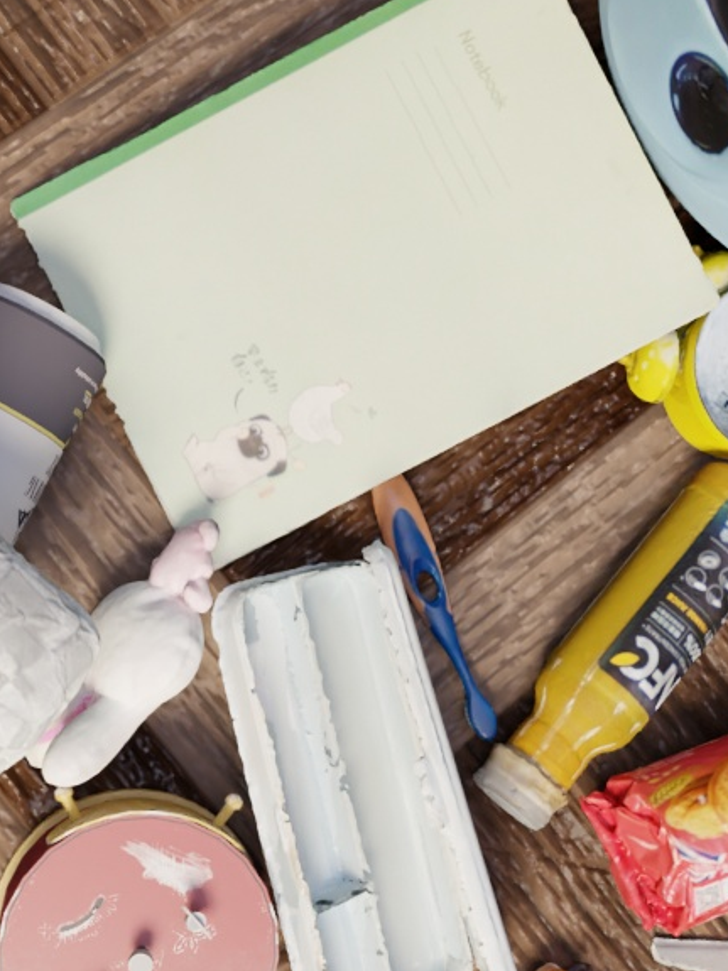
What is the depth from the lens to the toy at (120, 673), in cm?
64.2
